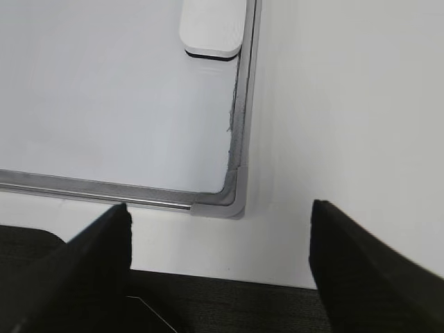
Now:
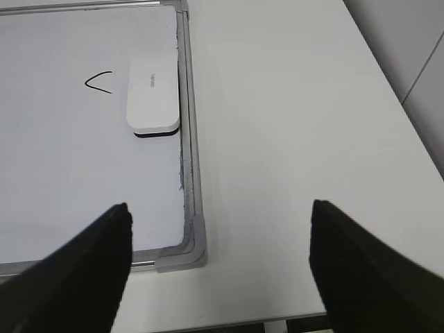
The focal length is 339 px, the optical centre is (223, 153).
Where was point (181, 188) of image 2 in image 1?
[229, 129]
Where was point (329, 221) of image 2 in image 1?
on the gripper
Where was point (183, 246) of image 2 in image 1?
[222, 196]
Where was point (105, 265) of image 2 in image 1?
on the gripper
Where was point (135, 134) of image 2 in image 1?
[186, 52]
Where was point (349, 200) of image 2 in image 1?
[414, 182]
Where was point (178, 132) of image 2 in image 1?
[236, 59]
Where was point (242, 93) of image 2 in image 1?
[320, 19]
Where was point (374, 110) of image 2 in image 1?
out of view
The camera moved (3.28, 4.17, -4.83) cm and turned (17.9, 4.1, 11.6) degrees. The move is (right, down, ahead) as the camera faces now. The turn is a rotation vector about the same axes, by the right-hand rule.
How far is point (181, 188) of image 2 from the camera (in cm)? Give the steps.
Match in image 1: (229, 129)
Lens distortion: small
Without the rotation = (229, 129) rotated by (-17.9, -4.1, -11.6) degrees = (210, 238)
Shift in y = 238 - 188 = 50 px
Pixels from centre = 238 - 153 = 85 px
Depth = (focal length * move down - pixels from centre * move ahead) / shift = (339 * 4.17 - 85 * (-4.83)) / 50 = (1413.63 - (-410.55)) / 50 = 1824.18 / 50 = 36.5 cm
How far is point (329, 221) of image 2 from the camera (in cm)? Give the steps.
Match in image 1: it moves with the camera, so can't triangulate
Estimated depth ~ 10.0 cm
